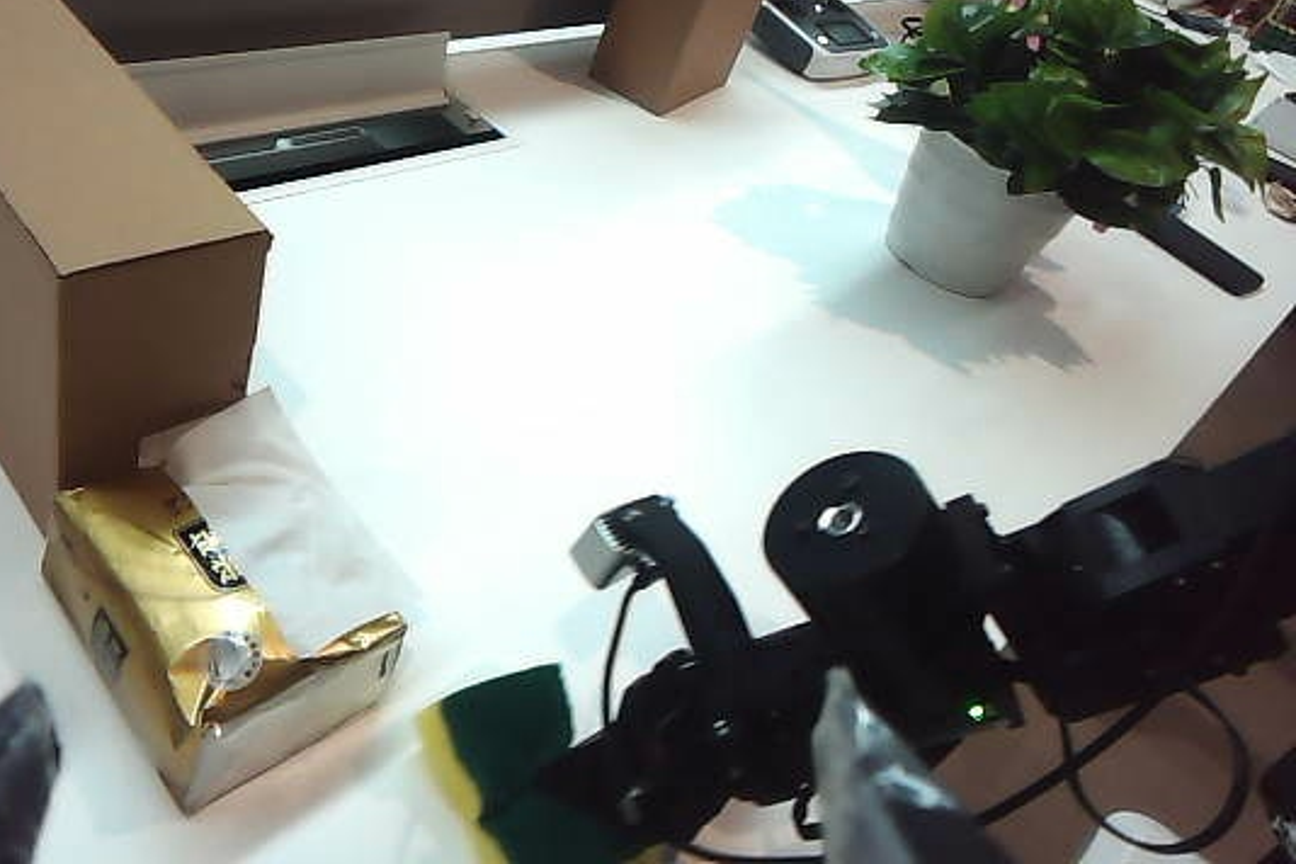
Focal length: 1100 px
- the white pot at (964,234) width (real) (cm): 12.4
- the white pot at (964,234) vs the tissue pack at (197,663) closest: tissue pack
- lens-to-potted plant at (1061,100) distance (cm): 85.2
